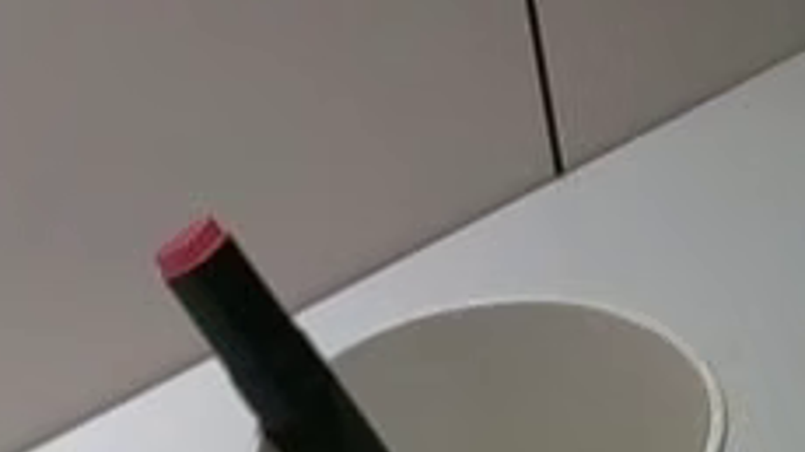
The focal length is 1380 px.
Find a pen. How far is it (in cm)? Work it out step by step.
Location: (309, 415)
Edge pixels: (268, 447), (343, 390)
Size in the image = sqrt((343 - 268)^2 + (447 - 390)^2) = 94 px
Actual size ≈ 1.7 cm
Distance = focal length * actual size / size in the image = 1380 * 1.7 / 94 = 25.0 cm
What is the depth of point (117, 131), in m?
0.47
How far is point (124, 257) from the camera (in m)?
0.49
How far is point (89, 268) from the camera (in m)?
0.48
